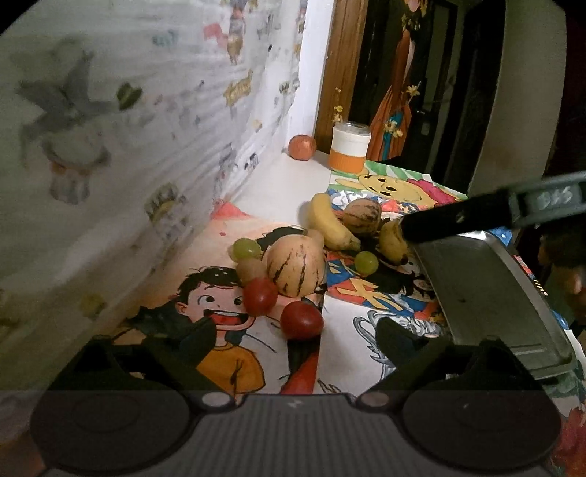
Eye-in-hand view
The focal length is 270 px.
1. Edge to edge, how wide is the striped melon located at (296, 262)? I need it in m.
About 0.048 m.
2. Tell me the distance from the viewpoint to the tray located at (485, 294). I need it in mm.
About 276 mm.
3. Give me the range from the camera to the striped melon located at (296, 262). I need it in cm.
About 21.6 cm.
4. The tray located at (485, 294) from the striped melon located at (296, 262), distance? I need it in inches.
About 9.8 in.
